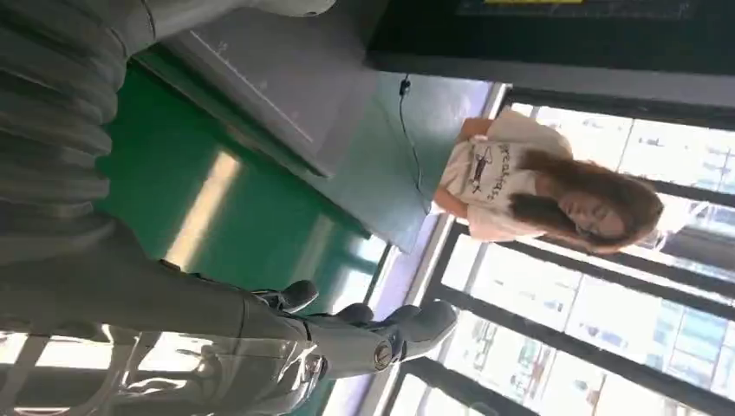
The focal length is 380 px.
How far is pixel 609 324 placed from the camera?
261.5 cm

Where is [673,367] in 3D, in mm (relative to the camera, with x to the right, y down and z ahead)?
(1947, 999, 2370)

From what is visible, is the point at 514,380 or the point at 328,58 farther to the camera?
the point at 514,380

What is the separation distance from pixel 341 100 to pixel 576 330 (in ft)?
9.553

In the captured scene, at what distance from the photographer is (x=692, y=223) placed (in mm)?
2643

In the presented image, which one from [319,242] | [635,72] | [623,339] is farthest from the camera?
[623,339]

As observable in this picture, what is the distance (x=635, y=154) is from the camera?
2.935 meters

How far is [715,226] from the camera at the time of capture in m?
2.578

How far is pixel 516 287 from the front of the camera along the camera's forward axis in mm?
3006

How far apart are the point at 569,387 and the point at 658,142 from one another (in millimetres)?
1994

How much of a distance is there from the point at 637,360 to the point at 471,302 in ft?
3.794

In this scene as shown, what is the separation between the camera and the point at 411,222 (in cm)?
74.6

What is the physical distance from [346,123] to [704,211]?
3.260m

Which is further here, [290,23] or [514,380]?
[514,380]

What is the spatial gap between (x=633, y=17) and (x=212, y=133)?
38.9 centimetres

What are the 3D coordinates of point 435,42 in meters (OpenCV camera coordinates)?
(0.072, -0.180, 0.399)

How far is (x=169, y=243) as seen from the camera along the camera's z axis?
0.358 metres

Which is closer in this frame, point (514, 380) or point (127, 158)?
point (127, 158)

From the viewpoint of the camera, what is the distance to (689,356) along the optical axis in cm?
235.7

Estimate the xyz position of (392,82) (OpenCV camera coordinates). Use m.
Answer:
(0.034, -0.180, 0.528)

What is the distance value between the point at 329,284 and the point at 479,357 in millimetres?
2647

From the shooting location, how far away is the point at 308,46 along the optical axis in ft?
1.187

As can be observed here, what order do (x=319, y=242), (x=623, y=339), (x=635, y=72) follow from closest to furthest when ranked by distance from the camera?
(x=635, y=72), (x=319, y=242), (x=623, y=339)
